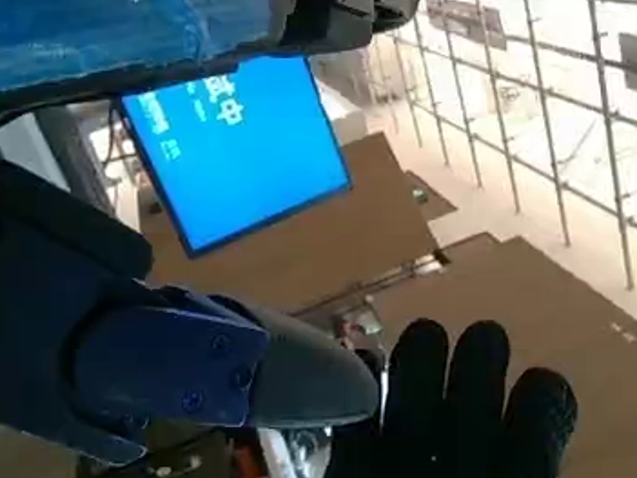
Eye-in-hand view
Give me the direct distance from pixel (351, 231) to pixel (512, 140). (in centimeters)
Approximately 135.2 cm.

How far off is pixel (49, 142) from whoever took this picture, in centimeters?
106.4 cm from the camera.

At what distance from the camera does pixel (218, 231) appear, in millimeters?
1256 mm.

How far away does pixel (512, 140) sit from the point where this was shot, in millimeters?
Its depth is about 4197 mm.

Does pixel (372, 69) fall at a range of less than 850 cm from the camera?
Yes.

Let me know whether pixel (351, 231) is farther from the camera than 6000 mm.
No.

